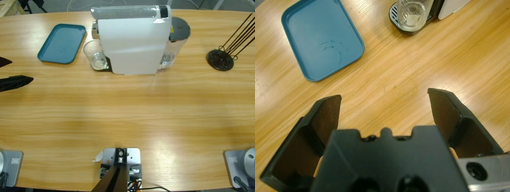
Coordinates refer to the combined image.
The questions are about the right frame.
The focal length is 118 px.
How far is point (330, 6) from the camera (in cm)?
31.6
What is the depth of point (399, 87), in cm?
28.2
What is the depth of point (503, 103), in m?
0.26
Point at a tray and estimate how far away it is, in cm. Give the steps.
Pixel: (323, 38)
Edge pixels: (292, 50), (350, 18)
Size in pixels = √((350 - 292)² + (50 - 18)²) = 66 px
Real size ≈ 17.1 cm
Distance = focal length × real size / size in pixels = 118 × 17.1 / 66 = 30.6 cm
